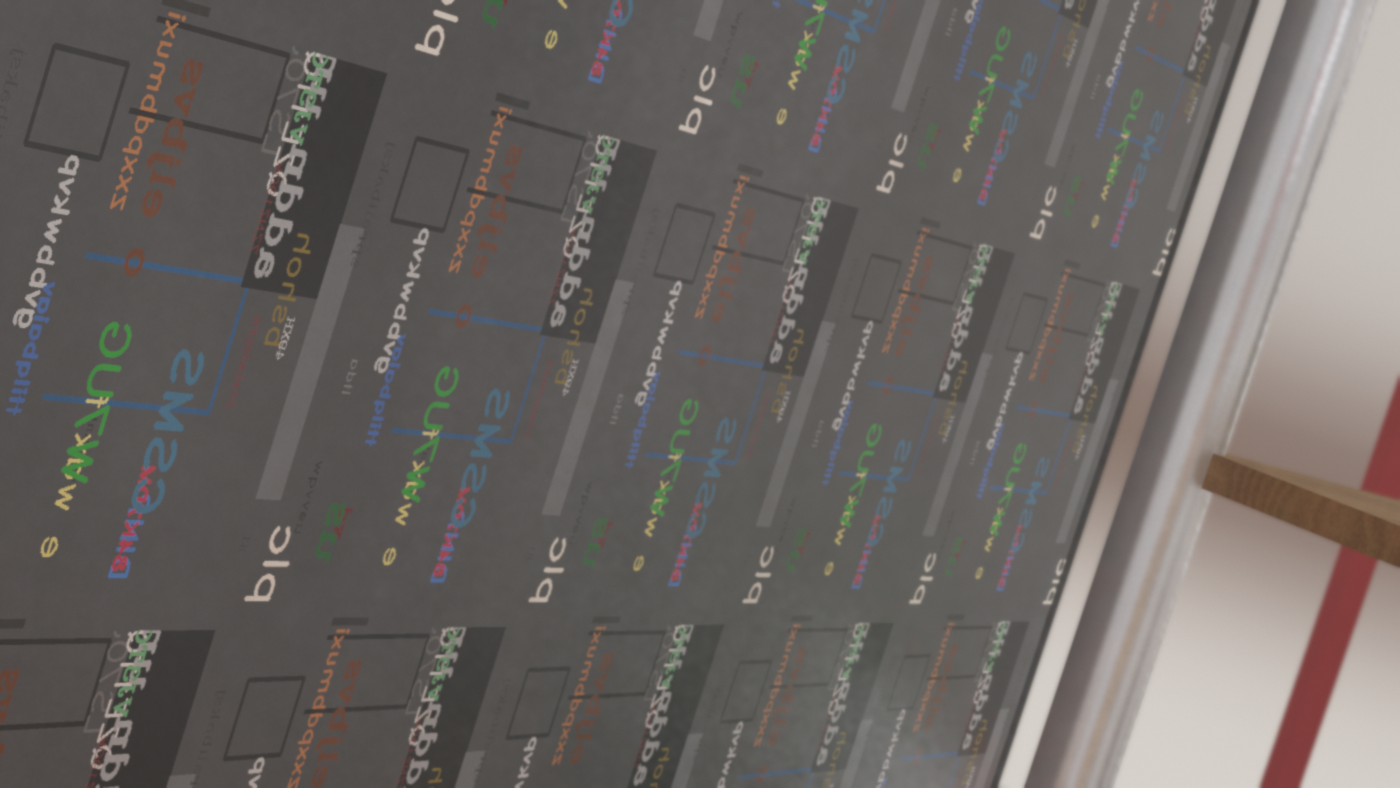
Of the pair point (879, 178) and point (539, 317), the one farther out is point (879, 178).
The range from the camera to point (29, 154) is 48.8 cm.
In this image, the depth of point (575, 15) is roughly 61.5 cm.
